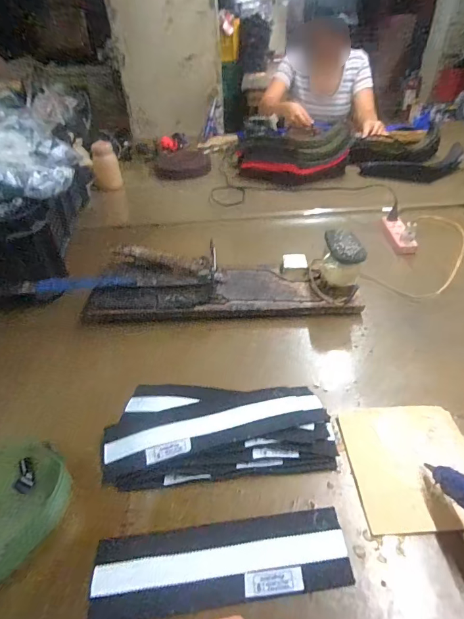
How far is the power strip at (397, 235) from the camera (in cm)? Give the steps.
Opposite edges: (385, 216), (407, 255)
Actual span: about 10.7 cm
Span in the image = sqrt((407 - 385)^2 + (255 - 216)^2) = 45 px
Focal length: about 370 px
Distance = focal length * actual span / span in the image = 370 * 10.7 / 45 = 88.0 cm
